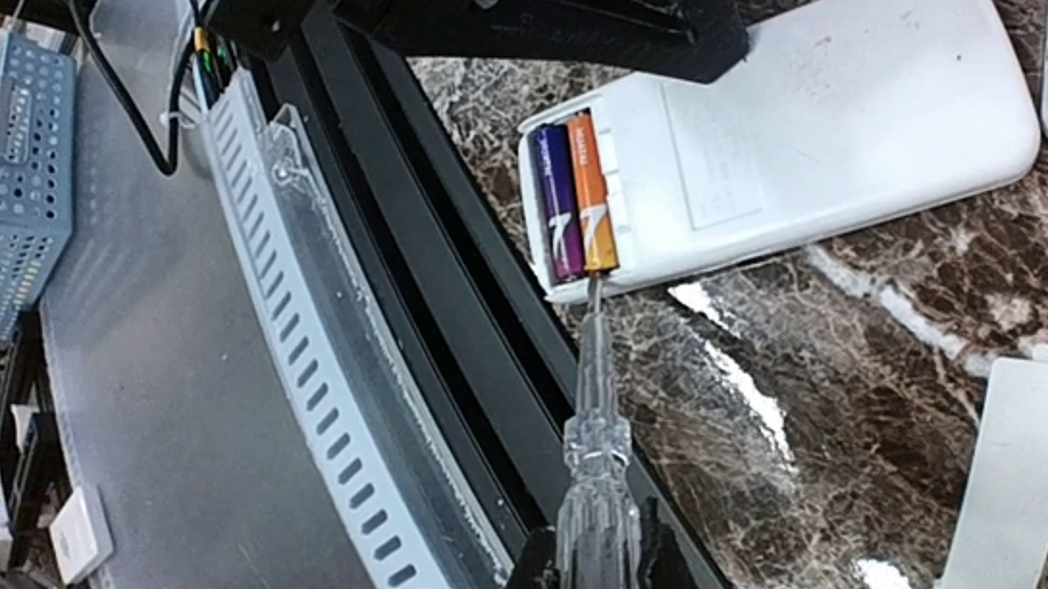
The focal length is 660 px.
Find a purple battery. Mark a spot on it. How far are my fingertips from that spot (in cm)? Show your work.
Where the fingertips would meet: pixel (599, 553), depth ≈ 9.4 cm
Purple battery: pixel (551, 151), depth ≈ 17.6 cm
Ahead = object depth - fingertip depth = 17.6 - 9.4 = 8.2 cm
Right of the fingertips ≈ -1.2 cm
Down from the fingertips ≈ -7.0 cm
Straight-line distance = sqrt(ahead^2 + right^2 + down^2) = sqrt(8.2^2 + (-1.2)^2 + (-7.0)^2) = 10.8 cm
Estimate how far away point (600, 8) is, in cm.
14.0
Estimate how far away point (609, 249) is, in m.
0.163
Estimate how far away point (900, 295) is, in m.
0.143
